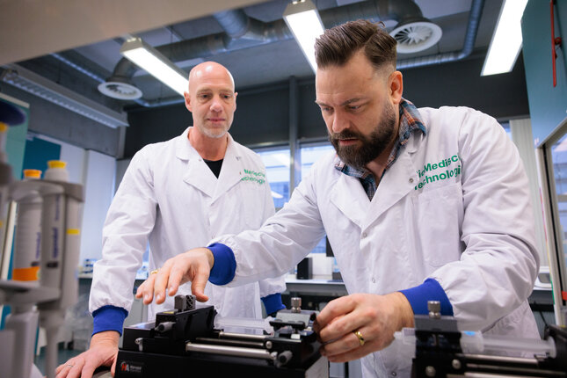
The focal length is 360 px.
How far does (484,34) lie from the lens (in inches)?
162

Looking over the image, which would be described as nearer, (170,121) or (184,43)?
(184,43)

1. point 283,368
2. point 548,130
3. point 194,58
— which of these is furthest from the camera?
point 194,58

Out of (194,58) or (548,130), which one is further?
(194,58)

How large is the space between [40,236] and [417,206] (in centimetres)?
88

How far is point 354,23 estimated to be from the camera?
42.1 inches

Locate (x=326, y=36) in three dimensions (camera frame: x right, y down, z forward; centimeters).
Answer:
(12, -44, 104)

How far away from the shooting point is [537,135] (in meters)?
2.18

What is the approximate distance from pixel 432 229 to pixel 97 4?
162cm

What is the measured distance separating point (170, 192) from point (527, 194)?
1230mm

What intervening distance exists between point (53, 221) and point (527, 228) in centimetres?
91

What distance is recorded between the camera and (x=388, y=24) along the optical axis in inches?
157

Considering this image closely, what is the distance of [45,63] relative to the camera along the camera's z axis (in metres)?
4.55

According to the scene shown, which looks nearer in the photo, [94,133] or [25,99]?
[25,99]

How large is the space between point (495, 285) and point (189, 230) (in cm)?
110

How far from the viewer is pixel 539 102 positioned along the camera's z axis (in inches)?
83.7

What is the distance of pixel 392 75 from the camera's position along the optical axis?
108 centimetres

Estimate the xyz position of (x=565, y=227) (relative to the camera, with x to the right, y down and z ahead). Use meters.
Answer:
(1.63, 0.22, 2.10)

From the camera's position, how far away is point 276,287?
1600 mm

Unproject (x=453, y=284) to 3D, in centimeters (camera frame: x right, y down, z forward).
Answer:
(34, 19, 73)

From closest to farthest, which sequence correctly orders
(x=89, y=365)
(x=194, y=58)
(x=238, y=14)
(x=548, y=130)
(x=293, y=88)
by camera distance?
(x=89, y=365), (x=548, y=130), (x=238, y=14), (x=194, y=58), (x=293, y=88)

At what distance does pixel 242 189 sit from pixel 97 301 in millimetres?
722

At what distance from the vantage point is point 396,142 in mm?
1110
